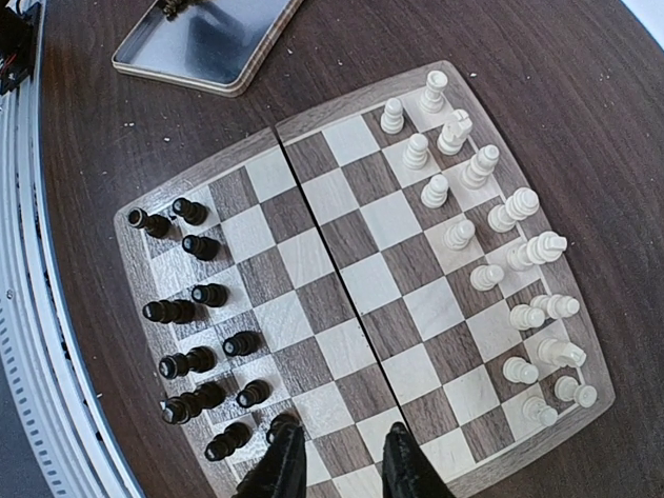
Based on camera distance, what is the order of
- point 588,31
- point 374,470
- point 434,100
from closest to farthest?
point 374,470 → point 434,100 → point 588,31

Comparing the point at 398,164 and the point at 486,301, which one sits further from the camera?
the point at 398,164

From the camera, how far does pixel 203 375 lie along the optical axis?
8.49 inches

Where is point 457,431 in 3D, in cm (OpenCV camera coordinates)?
(7.8, 11.4, 19.4)

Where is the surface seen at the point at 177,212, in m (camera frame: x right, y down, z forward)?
(-0.097, -0.023, 0.208)

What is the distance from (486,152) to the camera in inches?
7.11

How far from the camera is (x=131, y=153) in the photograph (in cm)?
27.9

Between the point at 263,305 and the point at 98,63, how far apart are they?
0.344m

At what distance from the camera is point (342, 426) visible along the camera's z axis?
202mm

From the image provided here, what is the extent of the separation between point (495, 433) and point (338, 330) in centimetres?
12.3

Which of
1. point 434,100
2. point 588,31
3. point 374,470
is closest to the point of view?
point 374,470

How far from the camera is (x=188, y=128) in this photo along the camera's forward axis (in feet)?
0.907

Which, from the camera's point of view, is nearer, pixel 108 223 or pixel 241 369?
pixel 241 369

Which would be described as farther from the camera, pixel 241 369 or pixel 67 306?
pixel 67 306

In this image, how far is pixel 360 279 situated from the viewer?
21.6cm

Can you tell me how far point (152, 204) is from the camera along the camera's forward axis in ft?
0.787

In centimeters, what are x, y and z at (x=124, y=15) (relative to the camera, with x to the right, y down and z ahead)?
(-25.4, -28.3, 32.0)

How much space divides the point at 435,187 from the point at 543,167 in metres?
0.121

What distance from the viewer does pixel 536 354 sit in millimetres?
197

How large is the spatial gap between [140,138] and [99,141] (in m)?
0.054

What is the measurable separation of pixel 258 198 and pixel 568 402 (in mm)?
252

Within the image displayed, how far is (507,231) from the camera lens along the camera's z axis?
0.213 m

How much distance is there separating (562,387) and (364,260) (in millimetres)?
155
